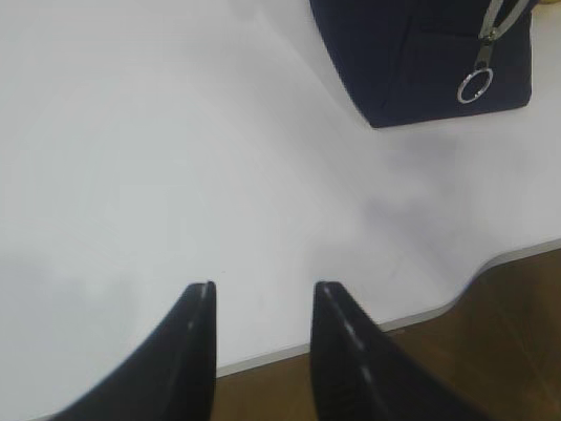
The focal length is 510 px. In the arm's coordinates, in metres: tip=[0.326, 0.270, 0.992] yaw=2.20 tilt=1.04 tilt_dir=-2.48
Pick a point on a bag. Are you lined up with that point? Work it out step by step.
Bag: at (411, 34)
Going straight down, the gripper lands: below the image
Offset right in the image ≈ 0.104 m
Offset up in the image ≈ 0.270 m
Image right, in the arm's axes = (cos(yaw), sin(yaw)) = (cos(2.20), sin(2.20)) = (-0.589, 0.808)
Image up, in the arm's axes = (-sin(yaw), cos(yaw)) = (-0.808, -0.589)
Move = offset right · image right + offset up · image up = 0.104 · (-0.589, 0.808) + 0.270 · (-0.808, -0.589) = (-0.279, -0.075) m
Goal = tip + move = (0.326, 0.270) + (-0.279, -0.075) = (0.047, 0.195) m
Length of the move = √((-0.279)² + (-0.075)²) = 0.289 m
Lined up (within 0.02 m)? 0.289 ≥ 0.02, so no
